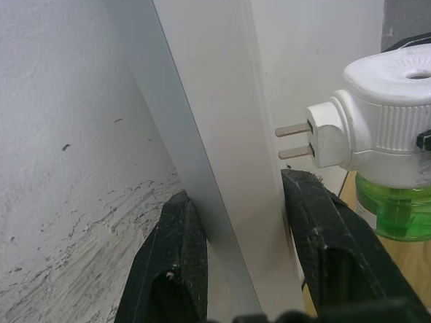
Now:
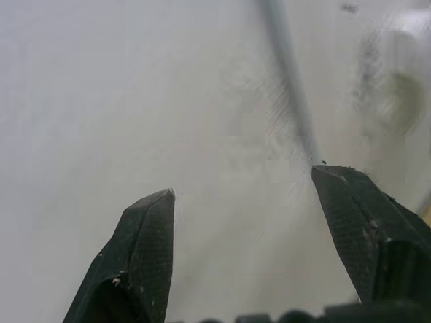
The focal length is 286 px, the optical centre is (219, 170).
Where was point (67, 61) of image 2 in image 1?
out of view
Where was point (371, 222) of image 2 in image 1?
on the gripper
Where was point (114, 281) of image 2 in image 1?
on the gripper
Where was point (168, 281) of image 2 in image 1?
on the gripper
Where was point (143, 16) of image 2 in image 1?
out of view
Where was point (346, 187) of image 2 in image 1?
on the gripper
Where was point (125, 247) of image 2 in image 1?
on the gripper
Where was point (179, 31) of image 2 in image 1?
out of view
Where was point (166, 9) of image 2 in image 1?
out of view
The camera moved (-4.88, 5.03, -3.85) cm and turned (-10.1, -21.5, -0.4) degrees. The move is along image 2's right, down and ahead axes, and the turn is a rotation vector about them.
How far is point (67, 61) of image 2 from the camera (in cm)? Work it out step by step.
Match in image 1: out of view, so can't triangulate
Estimated depth ≈ 12.3 cm
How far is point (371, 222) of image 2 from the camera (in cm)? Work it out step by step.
Match in image 1: it moves with the camera, so can't triangulate
Estimated depth ≈ 6.5 cm
